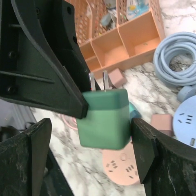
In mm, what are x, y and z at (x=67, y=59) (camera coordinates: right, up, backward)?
(-30, 37, -170)

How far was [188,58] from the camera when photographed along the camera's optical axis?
0.380 metres

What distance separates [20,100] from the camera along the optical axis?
0.482 ft

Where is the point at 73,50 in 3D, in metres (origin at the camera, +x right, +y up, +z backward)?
(-0.024, 0.045, -0.168)

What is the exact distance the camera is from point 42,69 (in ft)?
0.467

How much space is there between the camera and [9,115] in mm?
769

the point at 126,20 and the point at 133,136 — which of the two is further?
the point at 126,20

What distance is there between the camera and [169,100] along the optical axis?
0.375 metres

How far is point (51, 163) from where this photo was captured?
52.4 centimetres

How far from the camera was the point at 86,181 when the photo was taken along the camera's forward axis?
433 millimetres

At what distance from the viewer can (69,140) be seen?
513mm

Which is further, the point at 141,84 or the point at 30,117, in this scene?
the point at 30,117

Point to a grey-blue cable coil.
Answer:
(182, 57)

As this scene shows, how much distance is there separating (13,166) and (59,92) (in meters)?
0.068

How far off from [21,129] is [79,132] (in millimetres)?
615

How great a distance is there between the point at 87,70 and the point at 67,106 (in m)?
0.044

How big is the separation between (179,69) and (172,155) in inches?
14.03
